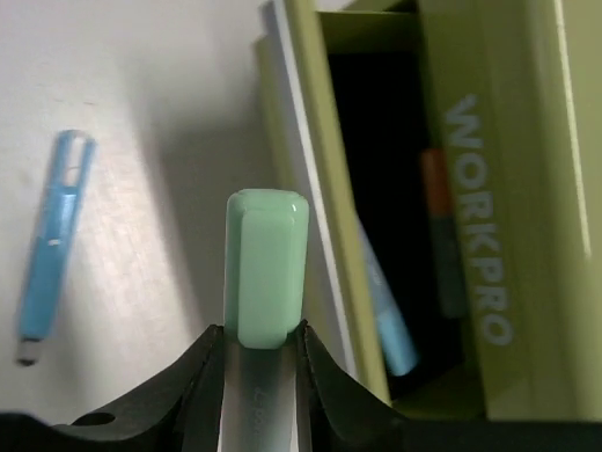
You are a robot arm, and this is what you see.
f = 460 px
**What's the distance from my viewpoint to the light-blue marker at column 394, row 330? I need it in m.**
Somewhere near 0.282 m.

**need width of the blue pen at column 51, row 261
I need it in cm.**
Just about 2.3 cm.

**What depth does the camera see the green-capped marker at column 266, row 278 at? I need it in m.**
Roughly 0.132 m from the viewpoint.

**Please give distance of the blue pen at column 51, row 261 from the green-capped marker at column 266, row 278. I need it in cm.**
Estimated: 18.6 cm.

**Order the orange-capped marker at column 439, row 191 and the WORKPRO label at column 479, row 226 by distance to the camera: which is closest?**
Pretty sure it's the WORKPRO label.

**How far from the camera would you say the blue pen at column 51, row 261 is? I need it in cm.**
Roughly 26.4 cm from the viewpoint.

